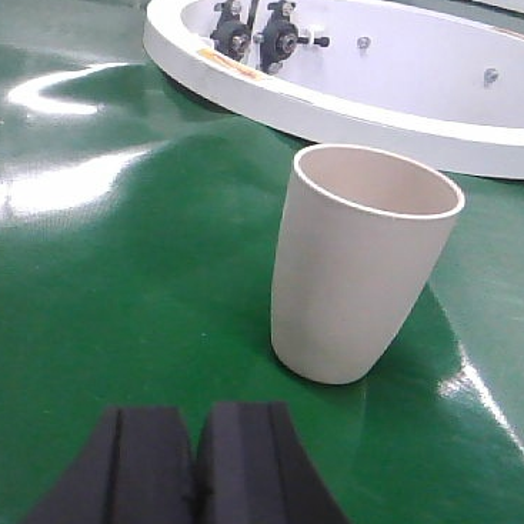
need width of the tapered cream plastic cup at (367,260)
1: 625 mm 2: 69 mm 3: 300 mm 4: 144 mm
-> 2: 69 mm
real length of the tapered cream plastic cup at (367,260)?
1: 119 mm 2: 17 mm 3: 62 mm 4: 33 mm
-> 1: 119 mm
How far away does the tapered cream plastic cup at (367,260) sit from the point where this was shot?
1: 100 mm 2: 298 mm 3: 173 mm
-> 2: 298 mm
